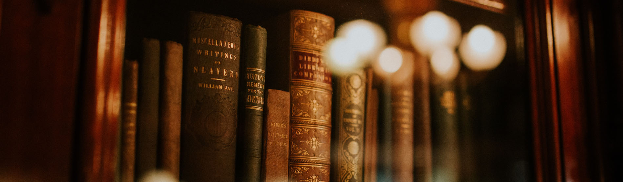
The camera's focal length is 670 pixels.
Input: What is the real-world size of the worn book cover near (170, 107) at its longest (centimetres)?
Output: around 17.5 cm
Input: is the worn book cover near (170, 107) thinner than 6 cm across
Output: yes
